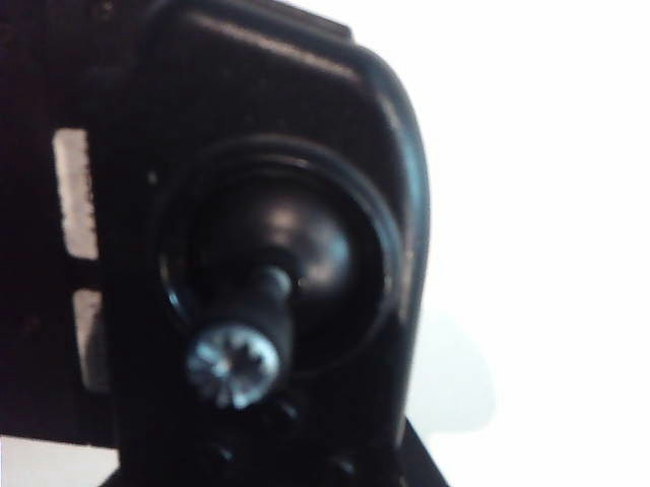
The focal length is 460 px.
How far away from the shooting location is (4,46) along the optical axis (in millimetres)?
71

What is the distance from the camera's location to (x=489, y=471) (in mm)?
126

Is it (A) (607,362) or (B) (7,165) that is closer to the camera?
(B) (7,165)

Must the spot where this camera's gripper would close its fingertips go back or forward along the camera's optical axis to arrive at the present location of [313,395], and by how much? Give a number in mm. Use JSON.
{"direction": "back", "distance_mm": 23}

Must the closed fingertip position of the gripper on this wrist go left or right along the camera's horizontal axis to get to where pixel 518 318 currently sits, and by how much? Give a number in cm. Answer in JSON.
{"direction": "right", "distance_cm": 5.2}

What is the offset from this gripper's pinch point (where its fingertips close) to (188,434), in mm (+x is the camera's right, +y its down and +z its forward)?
(-14, -6, -20)

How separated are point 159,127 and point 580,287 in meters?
0.09

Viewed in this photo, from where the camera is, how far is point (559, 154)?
0.303 ft

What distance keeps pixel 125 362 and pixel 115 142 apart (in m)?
0.03

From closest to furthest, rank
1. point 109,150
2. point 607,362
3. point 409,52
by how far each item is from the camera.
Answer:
point 109,150 → point 409,52 → point 607,362

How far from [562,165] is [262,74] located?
0.211ft

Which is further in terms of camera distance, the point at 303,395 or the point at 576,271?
the point at 576,271

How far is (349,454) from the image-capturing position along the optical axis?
0.248ft

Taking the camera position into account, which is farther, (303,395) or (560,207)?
(560,207)

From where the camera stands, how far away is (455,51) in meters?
0.09

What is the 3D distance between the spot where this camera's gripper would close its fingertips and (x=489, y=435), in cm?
5.8

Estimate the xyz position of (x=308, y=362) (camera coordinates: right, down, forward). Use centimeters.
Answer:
(-0.3, 1.8, 7.1)

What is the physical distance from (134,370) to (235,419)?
0.02 meters

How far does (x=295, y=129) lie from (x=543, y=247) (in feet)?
0.21

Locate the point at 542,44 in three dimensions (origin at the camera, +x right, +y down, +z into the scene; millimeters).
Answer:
(39, -36, 85)

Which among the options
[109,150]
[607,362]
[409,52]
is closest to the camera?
[109,150]

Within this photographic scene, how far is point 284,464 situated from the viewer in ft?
0.25

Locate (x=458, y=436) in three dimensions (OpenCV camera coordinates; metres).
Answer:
(0.034, 0.052, 0.123)

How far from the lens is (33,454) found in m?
0.15

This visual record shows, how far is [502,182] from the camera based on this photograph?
9.6cm

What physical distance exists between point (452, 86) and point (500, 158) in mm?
18

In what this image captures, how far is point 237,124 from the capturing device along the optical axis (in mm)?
63
